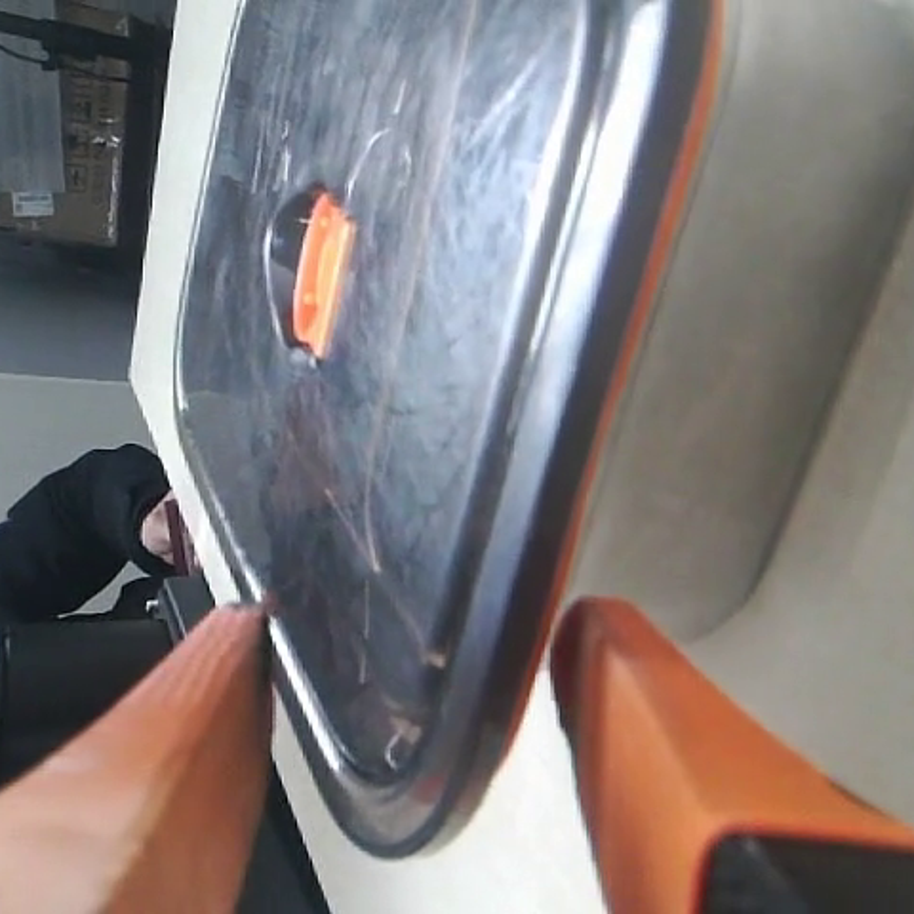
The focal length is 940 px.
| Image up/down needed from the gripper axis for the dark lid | up |
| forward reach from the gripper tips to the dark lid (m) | 0.038 |
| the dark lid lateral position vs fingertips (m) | 0.006 left |
